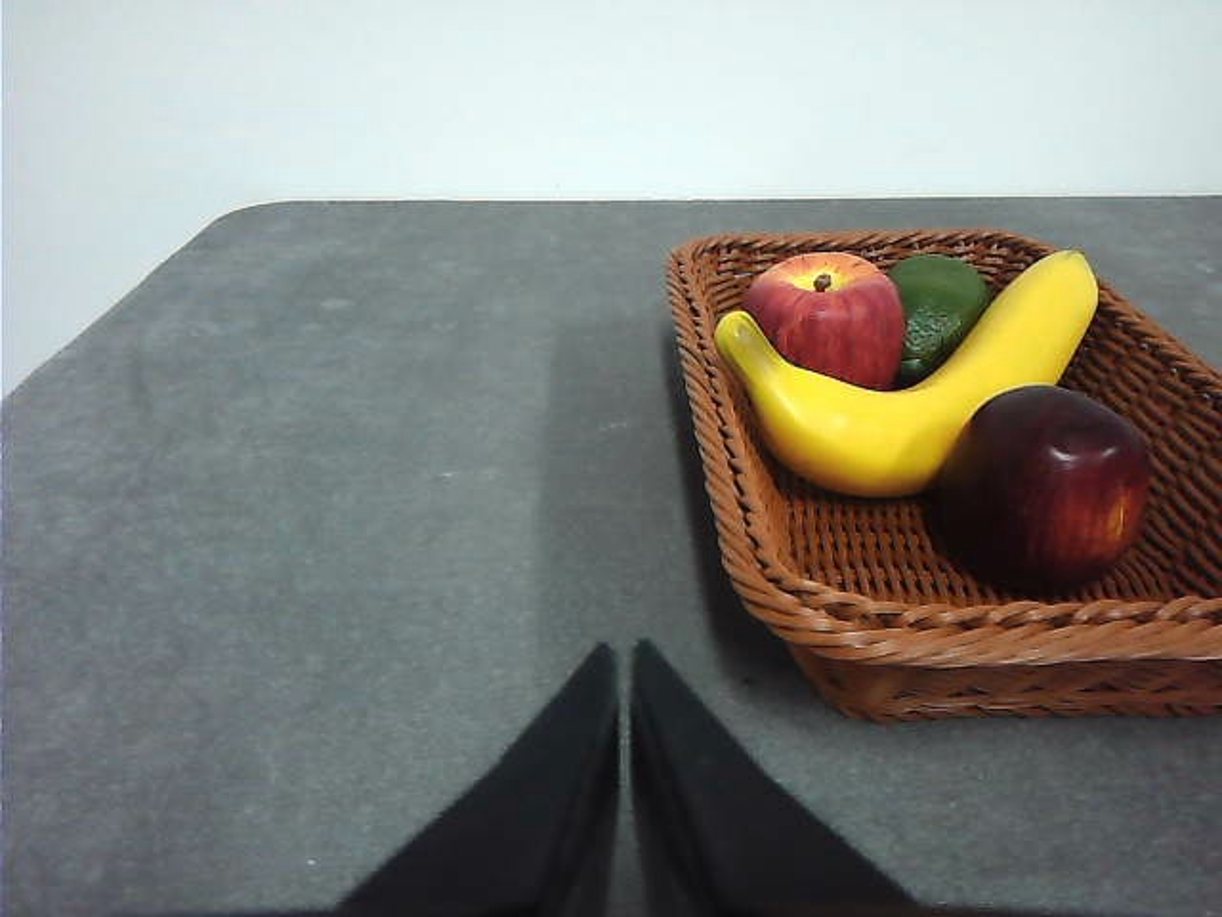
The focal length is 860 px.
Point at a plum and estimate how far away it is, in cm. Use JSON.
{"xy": [1049, 480], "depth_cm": 26.6}
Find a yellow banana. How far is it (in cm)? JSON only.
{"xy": [913, 392], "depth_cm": 32.7}
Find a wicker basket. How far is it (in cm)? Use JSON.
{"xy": [869, 608], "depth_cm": 21.0}
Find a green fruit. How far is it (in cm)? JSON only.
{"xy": [942, 304], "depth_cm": 38.0}
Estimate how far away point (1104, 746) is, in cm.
25.3
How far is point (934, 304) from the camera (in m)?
0.38
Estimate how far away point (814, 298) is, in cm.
34.3
